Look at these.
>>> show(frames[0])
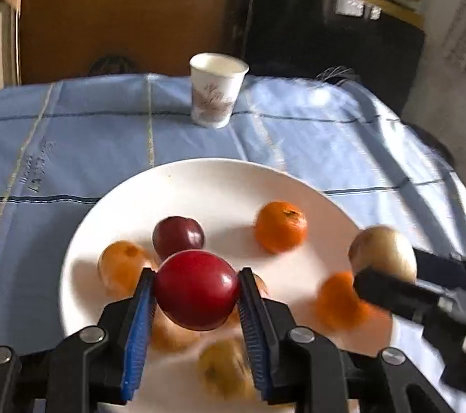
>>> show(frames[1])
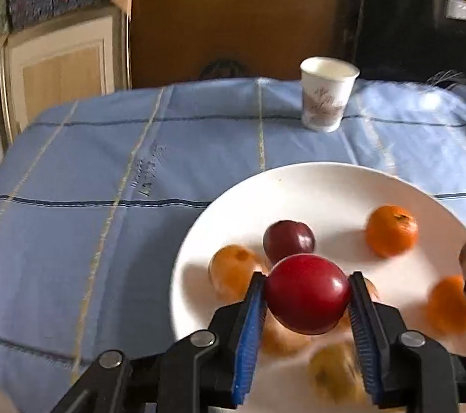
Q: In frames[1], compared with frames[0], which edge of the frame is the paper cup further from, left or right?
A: Left
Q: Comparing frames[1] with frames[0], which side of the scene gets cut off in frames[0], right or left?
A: Left
